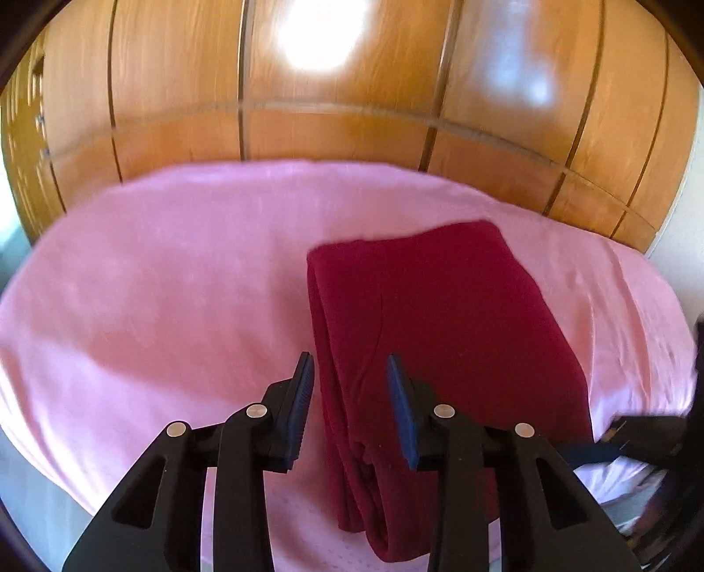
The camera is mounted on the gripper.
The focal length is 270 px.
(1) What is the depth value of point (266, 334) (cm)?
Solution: 21.3 centimetres
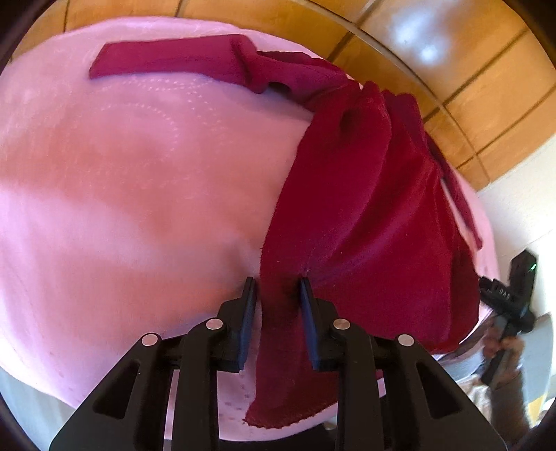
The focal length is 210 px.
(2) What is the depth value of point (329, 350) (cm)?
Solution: 6.7 centimetres
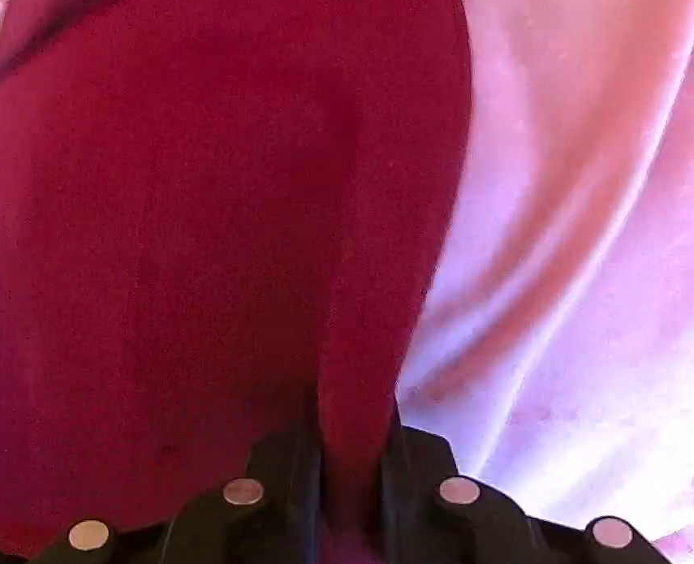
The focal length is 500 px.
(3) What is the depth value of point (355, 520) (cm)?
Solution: 10.0 centimetres
